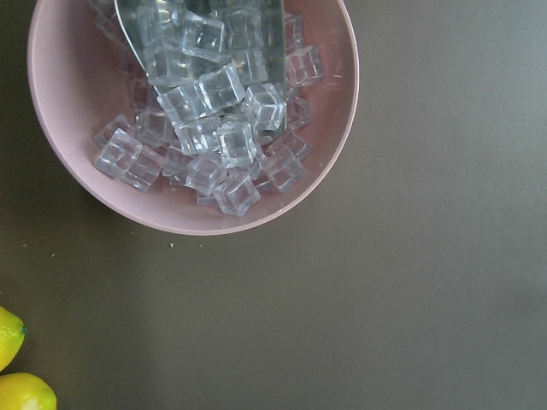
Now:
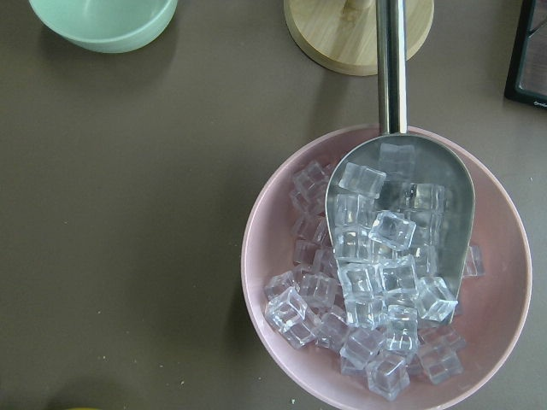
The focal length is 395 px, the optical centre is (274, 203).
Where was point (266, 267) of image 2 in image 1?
[93, 116]
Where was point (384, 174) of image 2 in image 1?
out of view
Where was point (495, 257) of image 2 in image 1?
[330, 53]
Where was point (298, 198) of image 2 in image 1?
[107, 27]
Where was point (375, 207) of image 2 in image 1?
[183, 16]
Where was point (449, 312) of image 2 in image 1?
[283, 117]
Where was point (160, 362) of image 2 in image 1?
[22, 242]
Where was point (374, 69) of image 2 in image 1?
out of view
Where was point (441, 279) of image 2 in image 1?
[271, 86]
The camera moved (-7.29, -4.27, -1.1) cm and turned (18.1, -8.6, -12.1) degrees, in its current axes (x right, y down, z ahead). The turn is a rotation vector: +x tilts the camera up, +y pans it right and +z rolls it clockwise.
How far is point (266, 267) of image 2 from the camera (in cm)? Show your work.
In image 1: (93, 116)
Lens distortion: small
Without the rotation = (93, 116) rotated by (-18.1, 8.6, 12.1) degrees = (172, 216)
Shift in x = 172 - 266 = -94 px
Pixels from centre = 172 - 274 = -102 px
Depth = (focal length · move right - pixels from centre · move ahead) / shift = (395 · (-7.29) - (-102) · (-1.1)) / (-94) = (-2879.55 - 112.2) / (-94) = -2991.75 / (-94) = 31.8 cm
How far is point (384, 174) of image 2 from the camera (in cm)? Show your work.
In image 1: out of view, so can't triangulate
Depth by eye ≈ 28.6 cm
